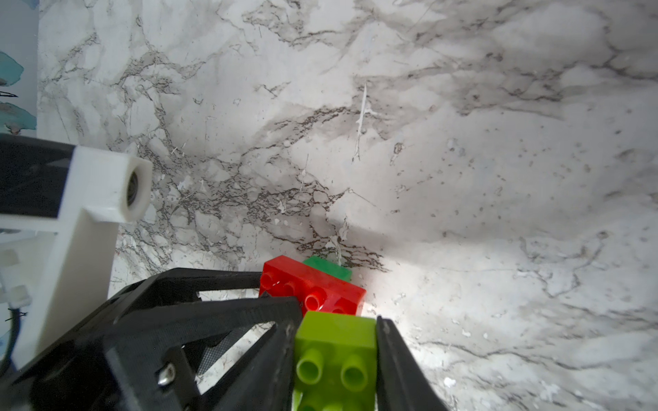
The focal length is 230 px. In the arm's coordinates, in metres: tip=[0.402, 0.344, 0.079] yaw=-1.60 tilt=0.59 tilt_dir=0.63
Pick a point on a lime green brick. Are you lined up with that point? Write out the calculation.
Lime green brick: pixel (334, 338)
Going straight down, the gripper lands at: (332, 335)
Error right in the picture ≈ 0.008 m
Error up in the picture ≈ 0.007 m
Picture right, in the arm's axes = (cos(yaw), sin(yaw)) = (cos(-1.60), sin(-1.60)) = (-0.029, -1.000)
Picture up, in the arm's axes = (-sin(yaw), cos(yaw)) = (1.000, -0.029)
Move = error right × picture right + error up × picture up = 0.008 × (-0.029, -1.000) + 0.007 × (1.000, -0.029) = (0.007, -0.008) m
Target = tip + move = (0.402, 0.344) + (0.007, -0.008) = (0.409, 0.336) m
Distance to move = √(0.007² + (-0.008)²) = 0.011 m
Lined up (within 0.02 m)? 0.011 < 0.02, so yes
